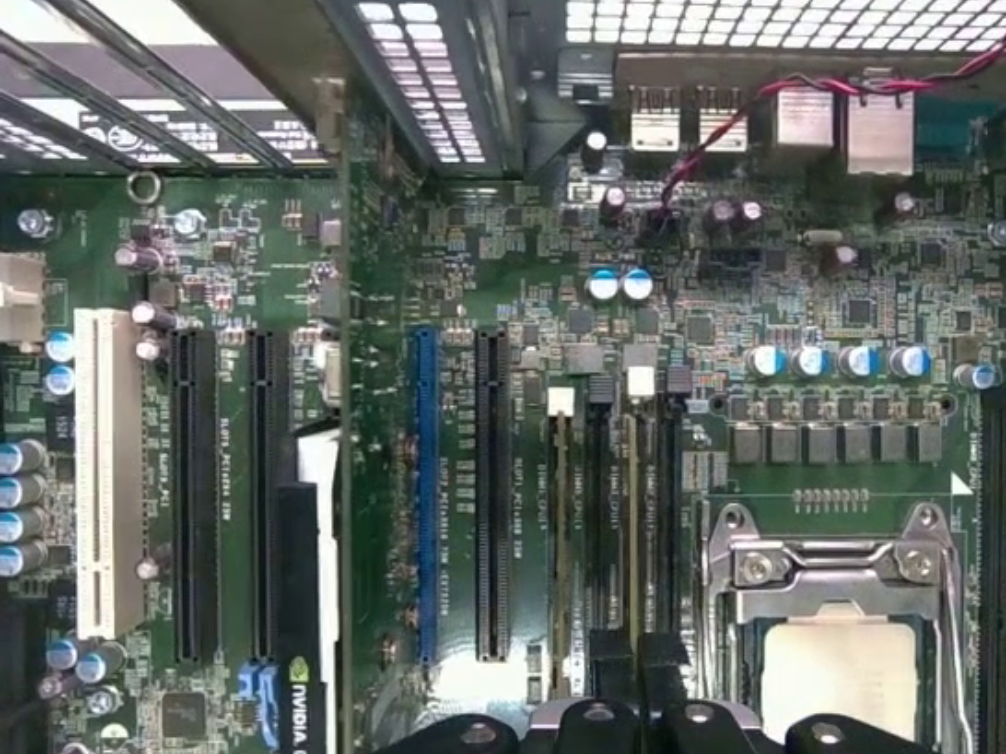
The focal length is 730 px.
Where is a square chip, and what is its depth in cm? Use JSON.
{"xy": [181, 708], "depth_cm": 20.1}
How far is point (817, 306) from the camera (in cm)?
20.7
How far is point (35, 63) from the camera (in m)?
0.13
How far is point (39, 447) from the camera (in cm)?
19.8
